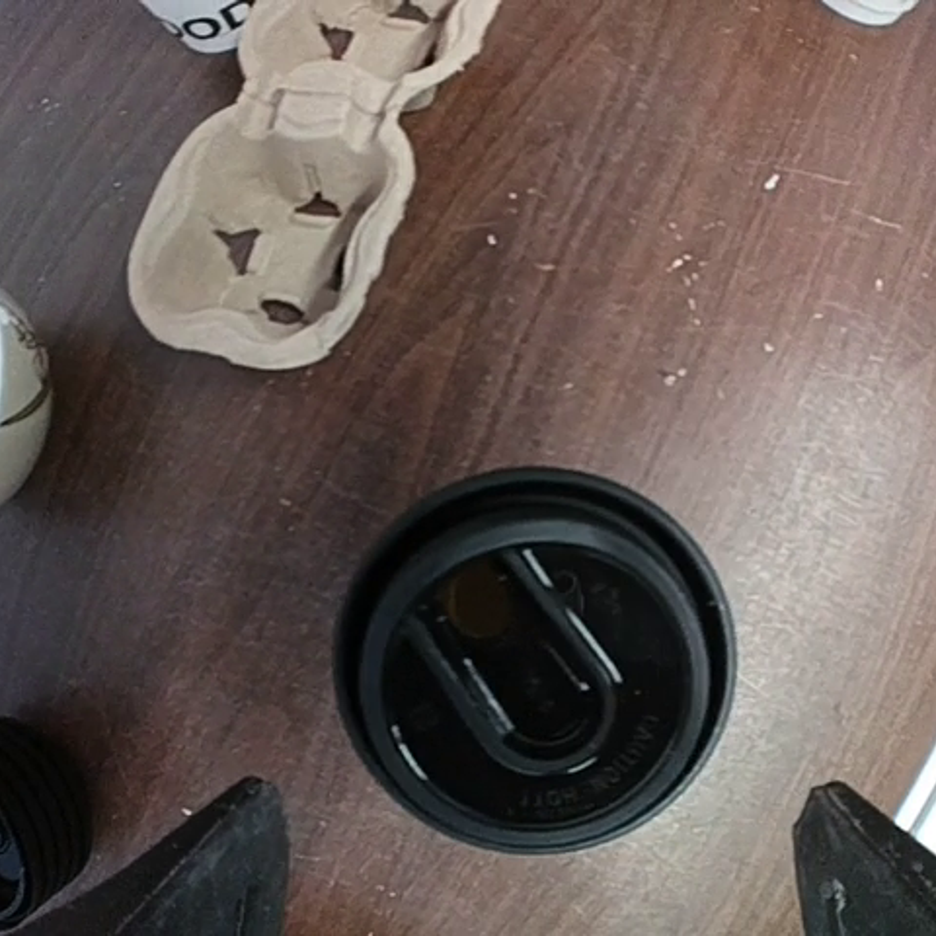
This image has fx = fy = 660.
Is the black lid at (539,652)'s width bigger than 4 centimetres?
yes
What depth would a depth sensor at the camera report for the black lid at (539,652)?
I'd say 12.8 centimetres.
